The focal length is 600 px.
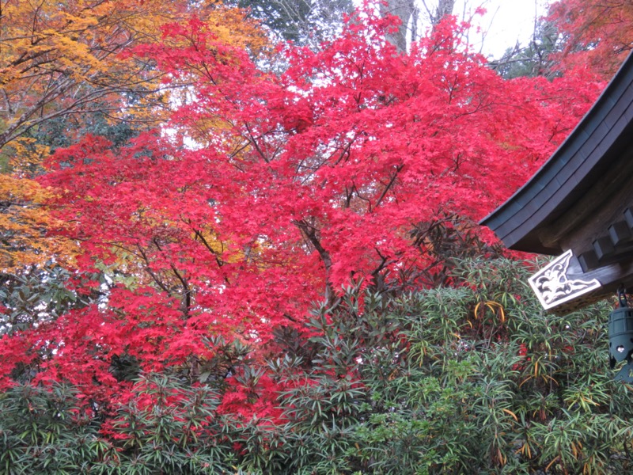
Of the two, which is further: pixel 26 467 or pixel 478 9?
pixel 478 9

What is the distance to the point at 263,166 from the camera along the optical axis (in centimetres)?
793

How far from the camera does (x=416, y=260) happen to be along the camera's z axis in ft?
26.7

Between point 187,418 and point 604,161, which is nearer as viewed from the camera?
point 604,161

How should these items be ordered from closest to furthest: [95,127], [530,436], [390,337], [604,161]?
[604,161], [530,436], [390,337], [95,127]

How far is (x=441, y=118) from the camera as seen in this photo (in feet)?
25.6

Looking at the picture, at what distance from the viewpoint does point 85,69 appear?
905 cm

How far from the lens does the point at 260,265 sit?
906 centimetres

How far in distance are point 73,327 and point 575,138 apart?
19.7 ft

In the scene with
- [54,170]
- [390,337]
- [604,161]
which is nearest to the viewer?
[604,161]

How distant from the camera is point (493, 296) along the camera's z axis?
6656 mm

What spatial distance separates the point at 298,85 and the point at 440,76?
1938mm

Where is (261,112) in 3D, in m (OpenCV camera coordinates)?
(-0.73, -1.66, 7.91)

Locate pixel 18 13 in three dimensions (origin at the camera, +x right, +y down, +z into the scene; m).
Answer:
(-3.91, -2.94, 7.82)

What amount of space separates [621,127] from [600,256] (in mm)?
706

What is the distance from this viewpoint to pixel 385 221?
22.6ft

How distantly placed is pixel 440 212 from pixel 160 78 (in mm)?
6000

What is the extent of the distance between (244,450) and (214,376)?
1.28 metres

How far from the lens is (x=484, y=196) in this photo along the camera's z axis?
729 centimetres

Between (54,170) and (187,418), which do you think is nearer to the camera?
(187,418)

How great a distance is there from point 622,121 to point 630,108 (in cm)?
8

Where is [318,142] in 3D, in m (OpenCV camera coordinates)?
(0.03, -1.24, 7.79)

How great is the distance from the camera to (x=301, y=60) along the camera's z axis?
27.2ft
